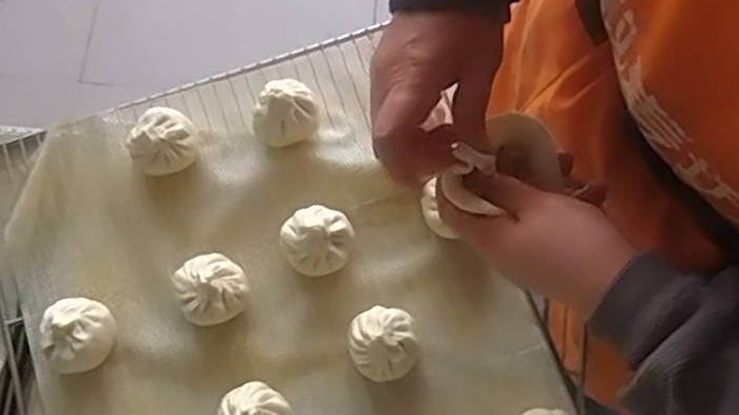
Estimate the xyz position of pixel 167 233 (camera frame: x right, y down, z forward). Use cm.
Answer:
(-16.3, 2.1, 56.3)

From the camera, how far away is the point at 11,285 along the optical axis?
559 millimetres

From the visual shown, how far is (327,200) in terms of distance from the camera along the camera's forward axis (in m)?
0.56

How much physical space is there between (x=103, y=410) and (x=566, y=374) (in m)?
0.35

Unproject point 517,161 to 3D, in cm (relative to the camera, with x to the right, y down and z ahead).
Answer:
(9.3, -2.9, 44.3)

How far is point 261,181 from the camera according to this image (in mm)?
564

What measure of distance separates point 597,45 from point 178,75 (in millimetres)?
1344

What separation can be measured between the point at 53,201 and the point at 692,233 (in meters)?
0.48

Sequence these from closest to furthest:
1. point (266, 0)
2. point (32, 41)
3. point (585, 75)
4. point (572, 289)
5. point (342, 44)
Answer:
point (572, 289)
point (585, 75)
point (342, 44)
point (32, 41)
point (266, 0)

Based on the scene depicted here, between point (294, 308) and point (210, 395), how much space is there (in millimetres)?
89

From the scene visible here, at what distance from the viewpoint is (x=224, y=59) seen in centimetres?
169.0

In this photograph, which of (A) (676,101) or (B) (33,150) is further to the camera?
(B) (33,150)

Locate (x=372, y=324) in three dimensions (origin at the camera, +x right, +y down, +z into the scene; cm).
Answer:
(0.2, 8.4, 51.1)

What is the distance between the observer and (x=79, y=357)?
51.0 cm

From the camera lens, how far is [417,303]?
1.803 feet

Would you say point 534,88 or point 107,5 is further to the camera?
point 107,5

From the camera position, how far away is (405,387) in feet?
1.74

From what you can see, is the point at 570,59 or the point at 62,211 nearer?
the point at 570,59

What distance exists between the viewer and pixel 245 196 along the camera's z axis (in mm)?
562

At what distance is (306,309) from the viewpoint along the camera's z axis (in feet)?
1.79

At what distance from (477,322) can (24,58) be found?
4.397 ft

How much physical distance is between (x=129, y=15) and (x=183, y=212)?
3.720 ft

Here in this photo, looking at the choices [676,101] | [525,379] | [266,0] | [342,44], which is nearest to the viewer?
[676,101]
